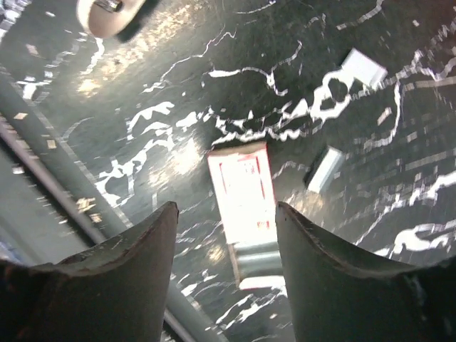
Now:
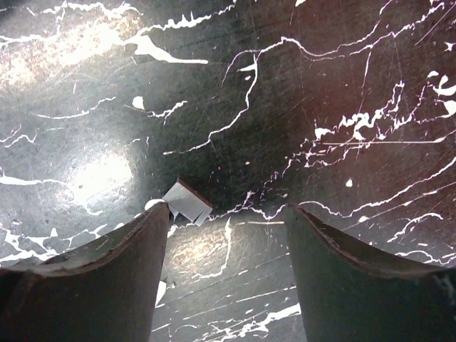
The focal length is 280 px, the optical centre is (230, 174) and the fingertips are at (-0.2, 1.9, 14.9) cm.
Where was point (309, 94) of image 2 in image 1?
out of view
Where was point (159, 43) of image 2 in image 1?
out of view
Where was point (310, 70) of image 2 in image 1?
out of view
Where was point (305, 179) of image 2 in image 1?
out of view
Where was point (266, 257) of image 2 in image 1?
[435, 120]
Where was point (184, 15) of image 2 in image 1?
out of view
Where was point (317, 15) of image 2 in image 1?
out of view
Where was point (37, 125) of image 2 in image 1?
[236, 21]
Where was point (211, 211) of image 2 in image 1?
[382, 76]
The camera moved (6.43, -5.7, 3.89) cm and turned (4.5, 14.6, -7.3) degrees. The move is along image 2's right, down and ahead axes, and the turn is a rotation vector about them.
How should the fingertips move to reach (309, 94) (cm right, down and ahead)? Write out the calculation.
Match in image 1: out of view, so can't triangulate
Depth by eye ≈ 14.8 cm
Right of the camera = (x - centre x) · depth / focal length = (309 - 230) · 14.8 / 280 = 4.2 cm
Down from the camera = (y - centre y) · depth / focal length = (94 - 174) · 14.8 / 280 = -4.2 cm
From the fingertips = (right, down, depth) - fingertips = (4.2, -4.2, 14.8) - (-0.2, 1.9, 14.9) = (4.4, -6.1, -0.1) cm
Would the fingertips close on that exact spot? no
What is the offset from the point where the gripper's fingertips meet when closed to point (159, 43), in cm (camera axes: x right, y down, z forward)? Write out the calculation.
Match in image 1: out of view, so can't triangulate
Depth by eye ≈ 13.1 cm
Right of the camera = (x - centre x) · depth / focal length = (159 - 230) · 13.1 / 280 = -3.3 cm
Down from the camera = (y - centre y) · depth / focal length = (43 - 174) · 13.1 / 280 = -6.1 cm
From the fingertips = (right, down, depth) - fingertips = (-3.3, -6.1, 13.1) - (-0.2, 1.9, 14.9) = (-3.1, -8.0, -1.8) cm
Would the fingertips close on that exact spot? no
